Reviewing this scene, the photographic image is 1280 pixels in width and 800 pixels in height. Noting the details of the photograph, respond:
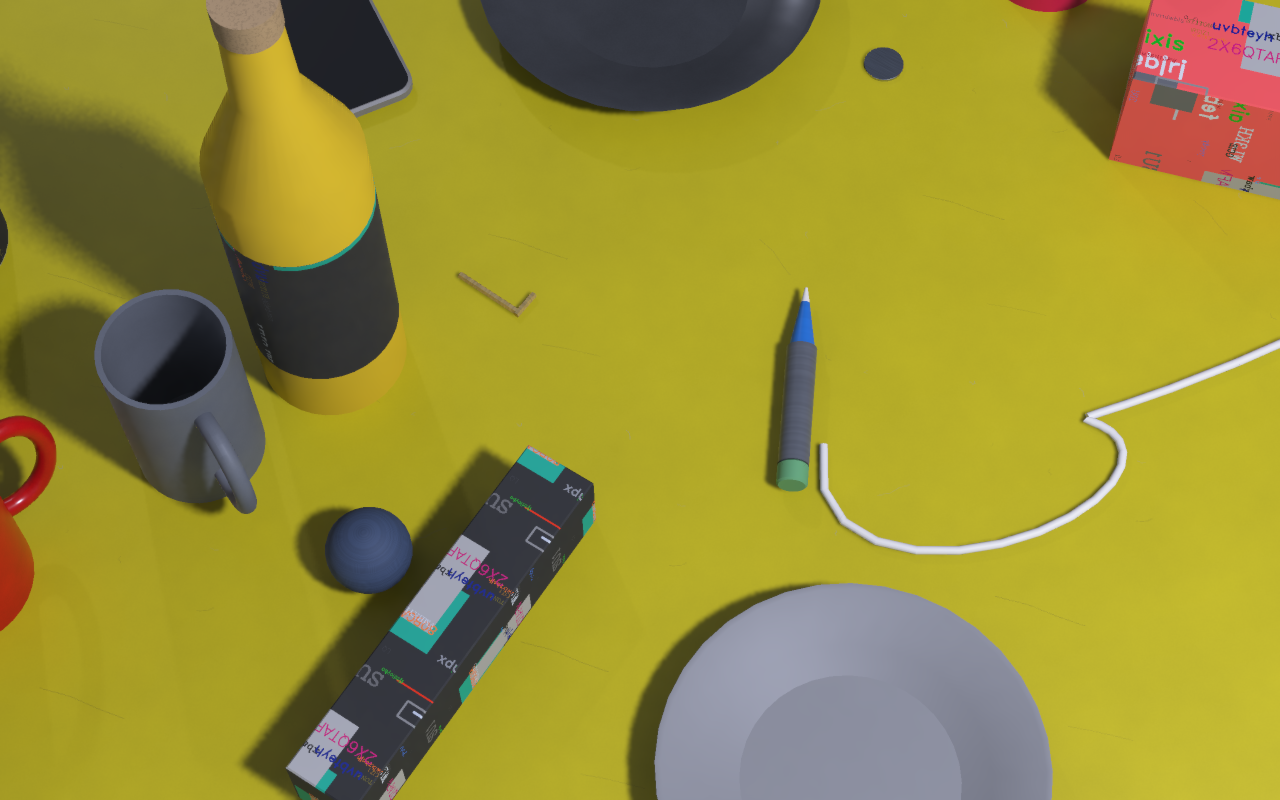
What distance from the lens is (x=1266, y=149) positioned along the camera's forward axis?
1.239 meters

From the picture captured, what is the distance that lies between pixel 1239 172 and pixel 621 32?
0.347 metres

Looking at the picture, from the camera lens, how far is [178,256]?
126.6 centimetres

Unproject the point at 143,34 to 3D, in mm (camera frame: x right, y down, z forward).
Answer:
(-280, -206, 1333)

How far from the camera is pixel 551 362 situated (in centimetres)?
123.4

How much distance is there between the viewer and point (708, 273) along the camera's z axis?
125.8cm

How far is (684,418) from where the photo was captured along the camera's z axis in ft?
3.995

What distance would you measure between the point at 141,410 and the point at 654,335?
278mm

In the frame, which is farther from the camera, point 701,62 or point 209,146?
point 701,62

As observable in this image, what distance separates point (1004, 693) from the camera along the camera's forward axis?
112.6 centimetres

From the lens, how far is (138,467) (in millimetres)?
1208

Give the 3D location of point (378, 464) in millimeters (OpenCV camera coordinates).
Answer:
(-134, 33, 1208)

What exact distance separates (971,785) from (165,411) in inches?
16.51

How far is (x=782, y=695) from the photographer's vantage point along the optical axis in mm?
1143

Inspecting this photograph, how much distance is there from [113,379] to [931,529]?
411mm

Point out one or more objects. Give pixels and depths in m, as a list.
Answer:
- hex key [498, 298]: 1.248 m

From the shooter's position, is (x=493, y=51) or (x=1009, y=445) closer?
(x=1009, y=445)

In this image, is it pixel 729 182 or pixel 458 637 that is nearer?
pixel 458 637
